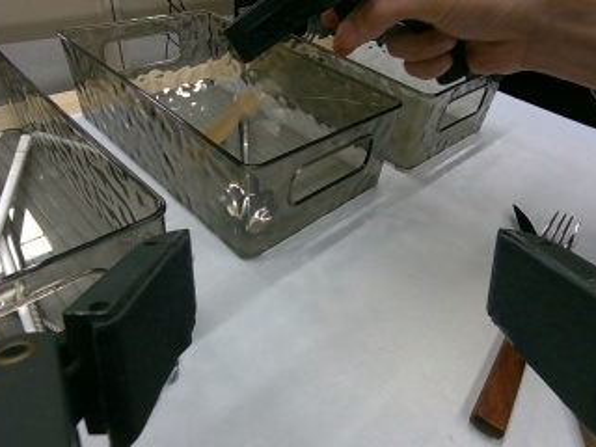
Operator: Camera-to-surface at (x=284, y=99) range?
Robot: 40.2 centimetres
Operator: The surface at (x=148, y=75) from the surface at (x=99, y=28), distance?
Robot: 6.5 centimetres
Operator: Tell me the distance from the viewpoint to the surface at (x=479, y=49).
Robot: 24.6 centimetres
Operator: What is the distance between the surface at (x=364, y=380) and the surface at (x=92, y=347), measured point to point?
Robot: 18.0 centimetres
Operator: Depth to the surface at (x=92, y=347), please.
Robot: 6.4 centimetres
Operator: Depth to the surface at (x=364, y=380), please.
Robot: 21.7 centimetres
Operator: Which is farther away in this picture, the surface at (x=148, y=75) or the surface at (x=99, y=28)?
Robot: the surface at (x=148, y=75)
